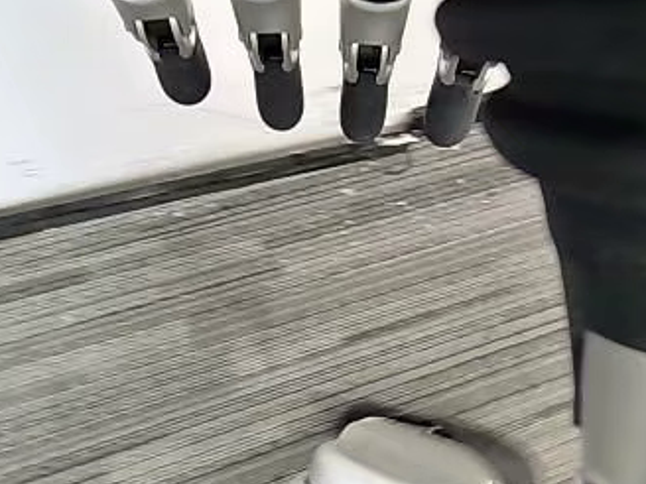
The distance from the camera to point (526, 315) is 66.7 cm.
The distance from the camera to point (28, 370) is 55.8 cm.
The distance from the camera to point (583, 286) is 6.3 cm.
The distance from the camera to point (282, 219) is 64.6 cm.
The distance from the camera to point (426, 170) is 69.6 cm.
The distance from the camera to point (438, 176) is 69.7 cm.
